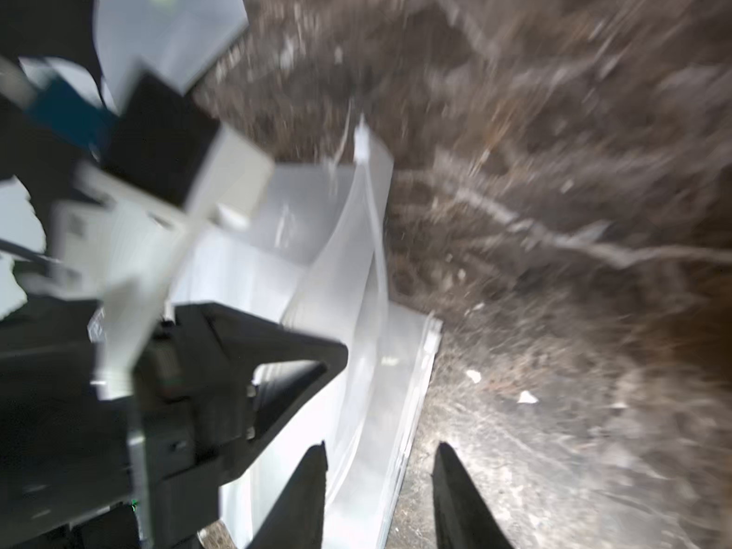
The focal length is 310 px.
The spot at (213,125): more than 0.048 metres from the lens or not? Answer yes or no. yes
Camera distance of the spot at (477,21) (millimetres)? About 185 millimetres from the camera.
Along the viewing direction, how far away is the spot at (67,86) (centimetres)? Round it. It's roughly 9 centimetres from the lens.
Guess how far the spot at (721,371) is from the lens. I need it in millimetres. It's roughly 119 millimetres from the lens.
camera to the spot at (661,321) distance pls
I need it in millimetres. The depth is 130 millimetres.
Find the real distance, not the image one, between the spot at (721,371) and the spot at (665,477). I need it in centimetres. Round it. Around 5 centimetres, point to point.
